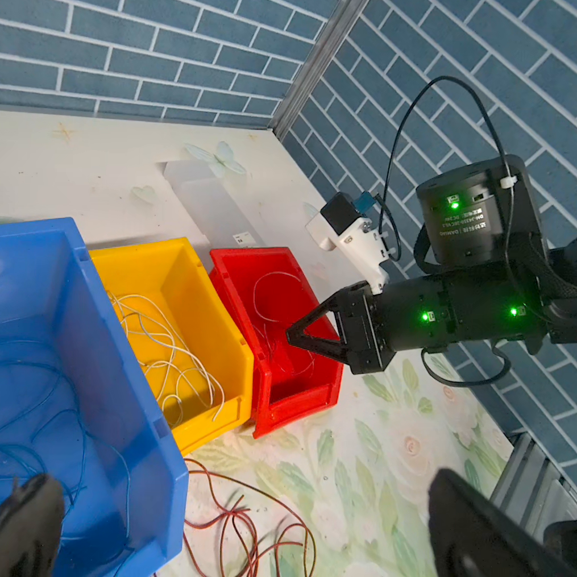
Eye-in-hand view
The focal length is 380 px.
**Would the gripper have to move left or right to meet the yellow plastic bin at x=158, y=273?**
left

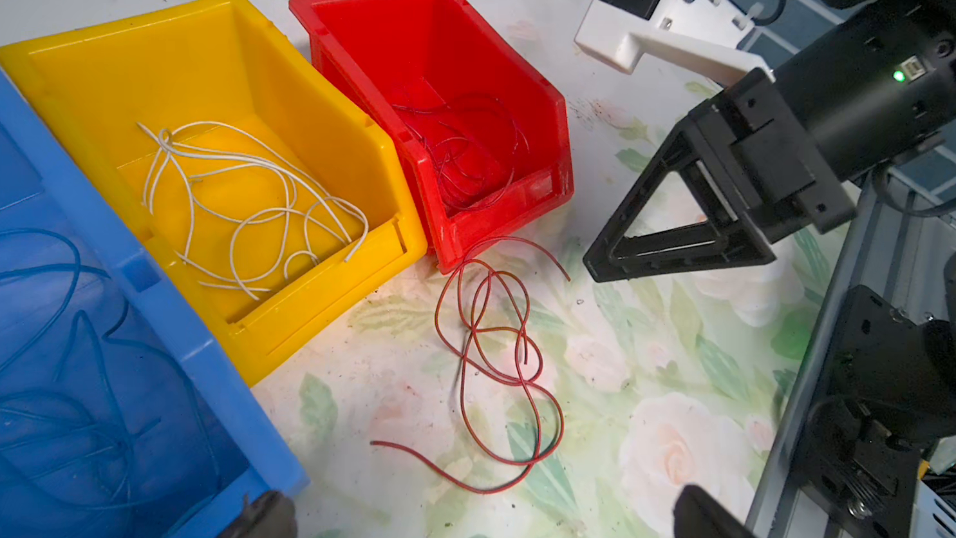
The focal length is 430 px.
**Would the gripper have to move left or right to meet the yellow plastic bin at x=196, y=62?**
left

